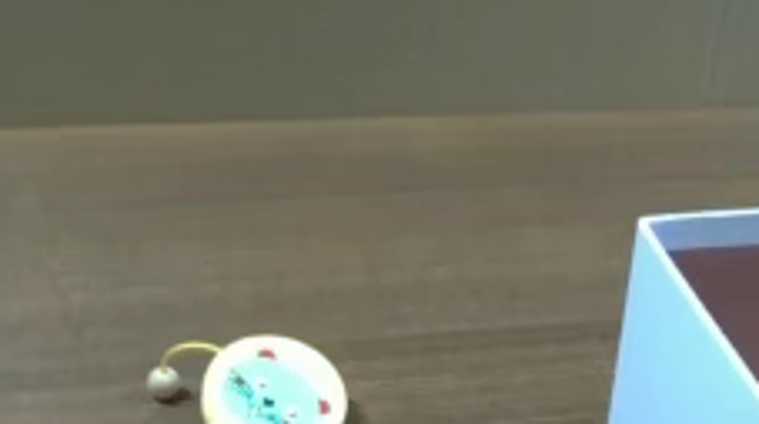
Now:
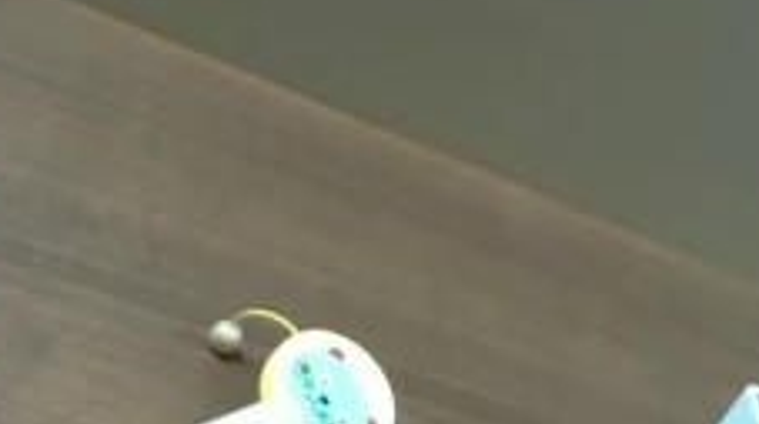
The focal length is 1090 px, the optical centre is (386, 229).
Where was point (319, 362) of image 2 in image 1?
[251, 369]
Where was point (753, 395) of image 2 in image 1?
[646, 227]
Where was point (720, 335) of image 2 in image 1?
[662, 172]
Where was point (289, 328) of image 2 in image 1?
[214, 350]
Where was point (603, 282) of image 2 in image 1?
[534, 172]
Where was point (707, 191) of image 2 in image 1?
[603, 43]
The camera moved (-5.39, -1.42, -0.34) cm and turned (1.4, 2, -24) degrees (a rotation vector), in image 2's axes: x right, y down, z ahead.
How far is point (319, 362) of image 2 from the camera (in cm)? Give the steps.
Same point in image 1: (251, 369)
Lens distortion: small
Corrected for the turn = (251, 369) rotated by (-1.4, -2, 24) degrees = (162, 321)
Shift in x = 162 − 319 = -157 px
Pixels from centre = 162 − 386 = -224 px
Depth = (focal length × move right − pixels from centre × move ahead) ÷ shift = (1090 × (-5.39) − (-224) × (-0.34)) ÷ (-157) = (-5875.1 − 76.16) ÷ (-157) = -5951.26 ÷ (-157) = 37.9 cm
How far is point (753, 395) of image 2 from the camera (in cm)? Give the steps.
Same point in image 1: (646, 227)
Lens distortion: small
Corrected for the turn = (646, 227) rotated by (-1.4, -2, 24) degrees = (581, 350)
Shift in x = 581 − 753 = -172 px
Pixels from centre = 581 − 386 = 195 px
Depth = (focal length × move right − pixels from centre × move ahead) ÷ shift = (1090 × (-5.39) − 195 × (-0.34)) ÷ (-172) = (-5875.1 − (-66.3)) ÷ (-172) = -5808.8 ÷ (-172) = 33.8 cm
